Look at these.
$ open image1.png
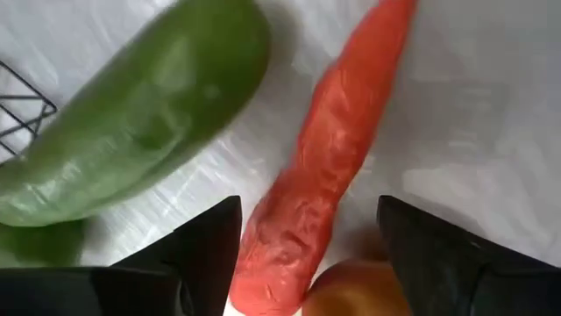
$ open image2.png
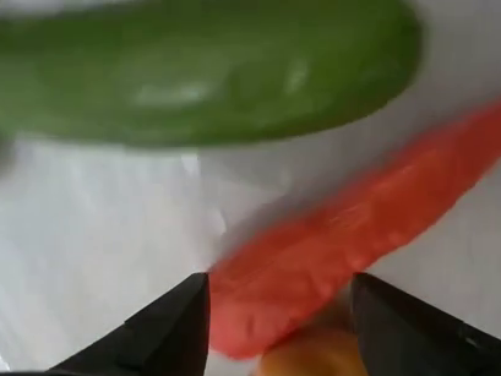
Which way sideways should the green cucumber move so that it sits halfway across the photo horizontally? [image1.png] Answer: Right
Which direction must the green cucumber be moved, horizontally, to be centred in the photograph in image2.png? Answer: Right
